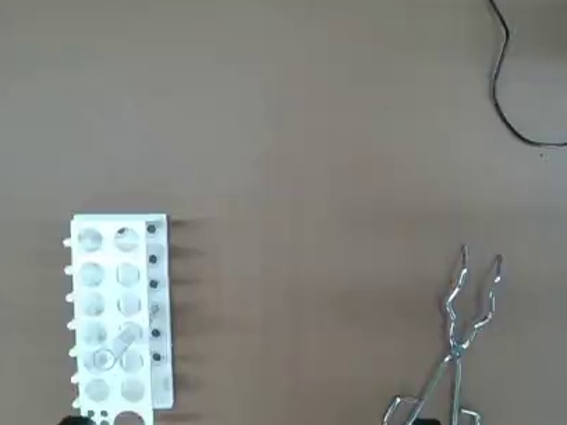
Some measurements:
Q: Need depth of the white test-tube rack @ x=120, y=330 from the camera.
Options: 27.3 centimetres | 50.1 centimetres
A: 50.1 centimetres
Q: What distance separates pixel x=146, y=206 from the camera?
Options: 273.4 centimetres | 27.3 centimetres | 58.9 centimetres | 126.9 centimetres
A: 58.9 centimetres
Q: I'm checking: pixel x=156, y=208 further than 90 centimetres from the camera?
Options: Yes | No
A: No
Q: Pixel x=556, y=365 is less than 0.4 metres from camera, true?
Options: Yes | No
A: No
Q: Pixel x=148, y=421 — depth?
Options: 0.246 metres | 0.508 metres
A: 0.508 metres
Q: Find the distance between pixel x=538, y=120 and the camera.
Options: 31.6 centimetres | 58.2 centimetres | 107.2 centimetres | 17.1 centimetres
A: 58.2 centimetres
